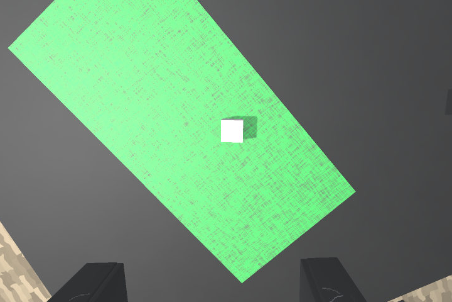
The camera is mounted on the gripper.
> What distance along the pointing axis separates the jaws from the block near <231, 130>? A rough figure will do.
approximately 30 cm
